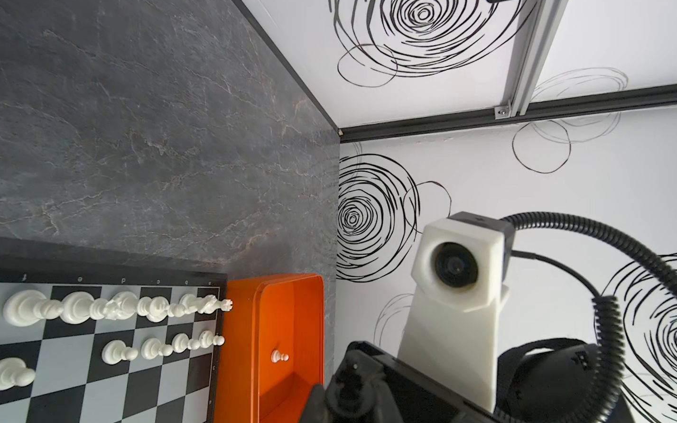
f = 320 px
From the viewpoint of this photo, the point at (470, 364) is 147 millimeters away.
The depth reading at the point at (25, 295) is 197 millimeters.
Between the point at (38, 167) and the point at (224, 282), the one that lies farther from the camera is the point at (224, 282).
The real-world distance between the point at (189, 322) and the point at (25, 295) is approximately 139 millimeters.
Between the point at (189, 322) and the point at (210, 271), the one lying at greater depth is the point at (210, 271).
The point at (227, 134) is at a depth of 408 millimeters.
